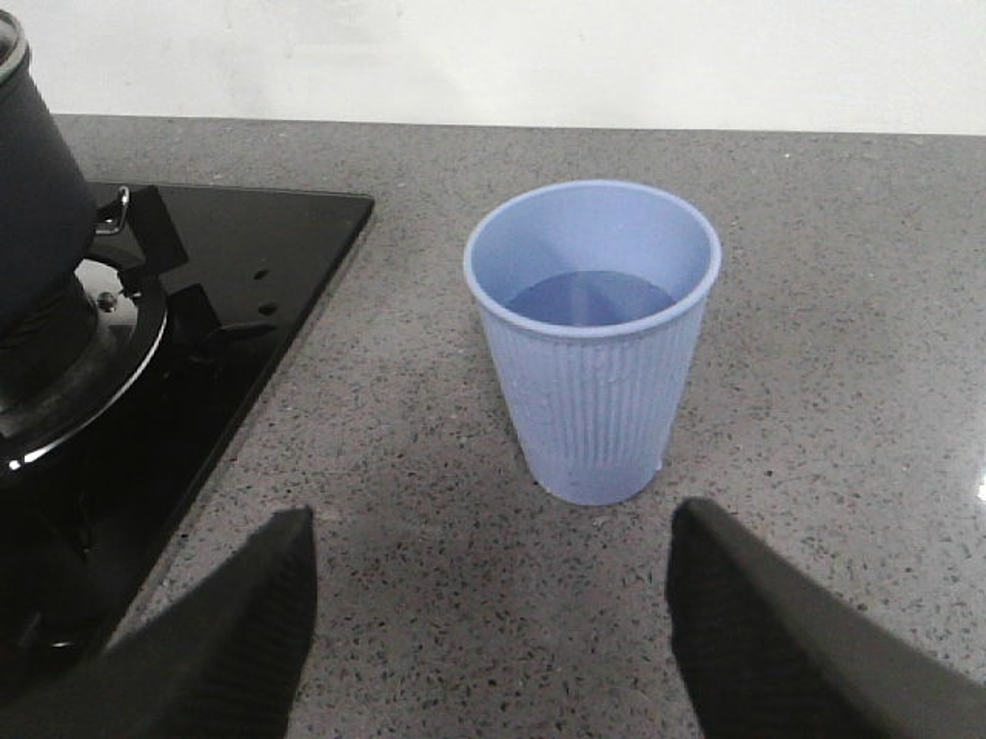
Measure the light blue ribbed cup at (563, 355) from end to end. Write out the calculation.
Actual span ≈ 11.4 cm
Edge pixels: (530, 470), (614, 182)
Apparent span = sqrt((614 - 530)^2 + (470 - 182)^2) = 300 px
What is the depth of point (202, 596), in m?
0.086
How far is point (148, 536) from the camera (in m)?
0.302
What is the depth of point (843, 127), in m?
0.481
